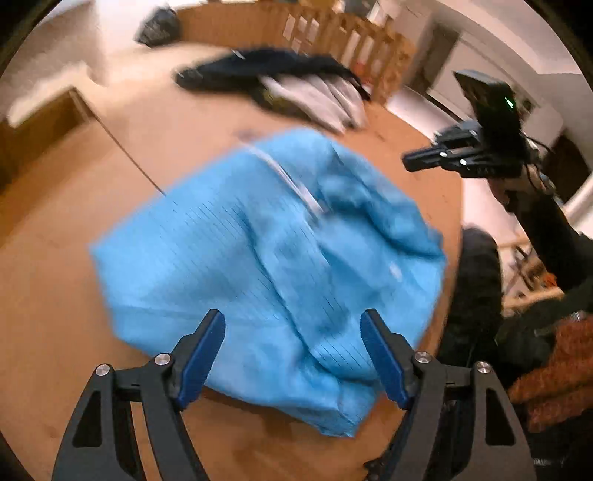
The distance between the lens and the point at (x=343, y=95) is 15 inches.
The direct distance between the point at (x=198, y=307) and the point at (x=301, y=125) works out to 14 inches.
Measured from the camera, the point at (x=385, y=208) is 8 inches away.
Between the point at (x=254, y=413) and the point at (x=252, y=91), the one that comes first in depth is the point at (x=254, y=413).
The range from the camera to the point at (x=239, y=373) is 5 inches.
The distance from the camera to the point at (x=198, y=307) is 6 inches.
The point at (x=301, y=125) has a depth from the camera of 14 inches.
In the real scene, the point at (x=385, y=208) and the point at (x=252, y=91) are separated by 14 inches, point to point.
